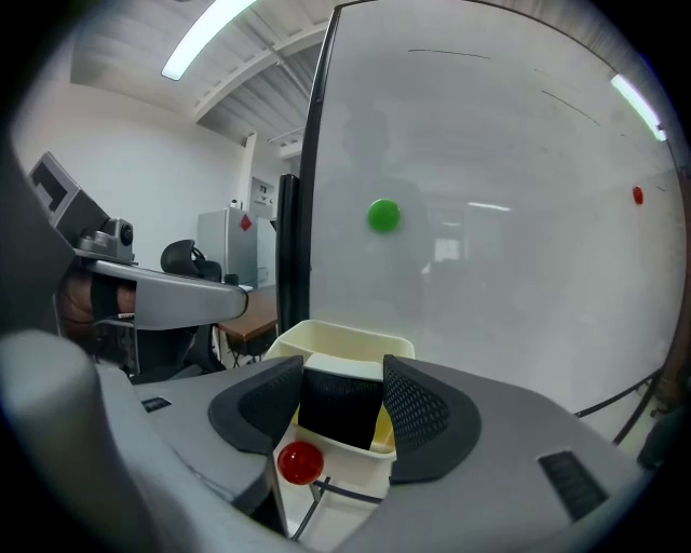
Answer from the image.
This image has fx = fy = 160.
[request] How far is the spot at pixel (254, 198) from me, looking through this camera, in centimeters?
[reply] approx. 250.0cm
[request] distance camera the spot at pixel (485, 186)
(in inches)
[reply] approx. 4.7in
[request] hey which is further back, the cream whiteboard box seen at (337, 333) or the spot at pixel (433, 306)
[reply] the cream whiteboard box seen at (337, 333)
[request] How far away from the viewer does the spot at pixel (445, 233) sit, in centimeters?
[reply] approx. 13.9cm
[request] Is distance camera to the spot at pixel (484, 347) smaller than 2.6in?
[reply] nope
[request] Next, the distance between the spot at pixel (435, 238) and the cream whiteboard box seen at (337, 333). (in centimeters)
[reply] approx. 14.3cm
